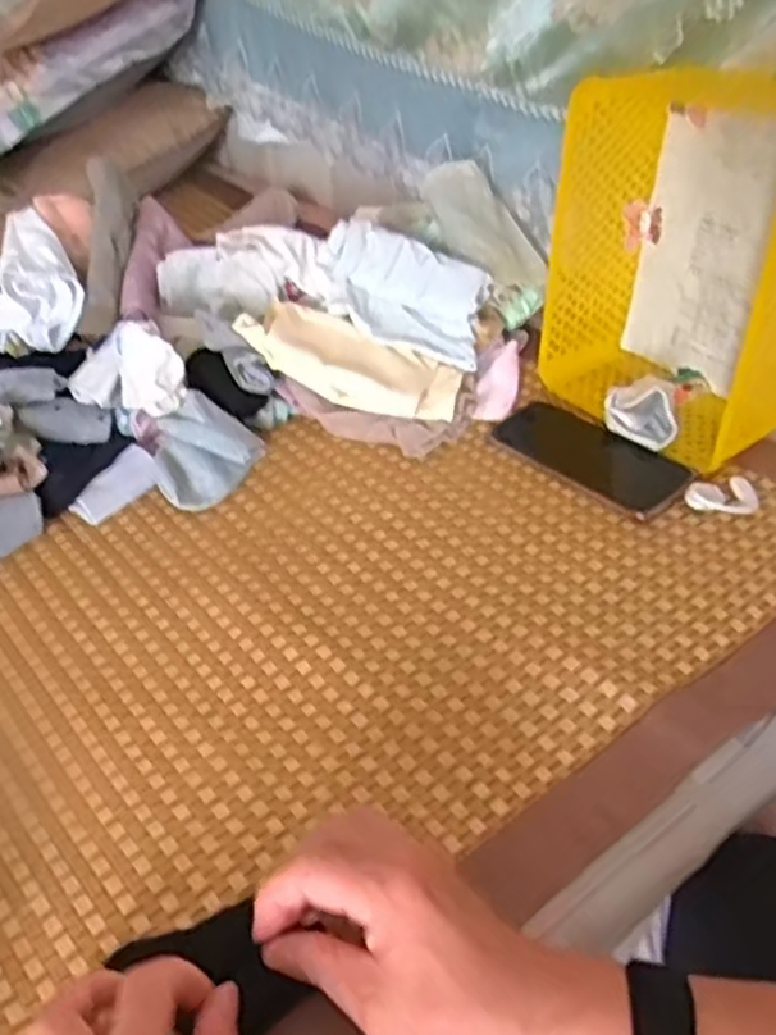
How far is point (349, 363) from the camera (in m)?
0.791
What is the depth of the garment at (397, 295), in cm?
81.6
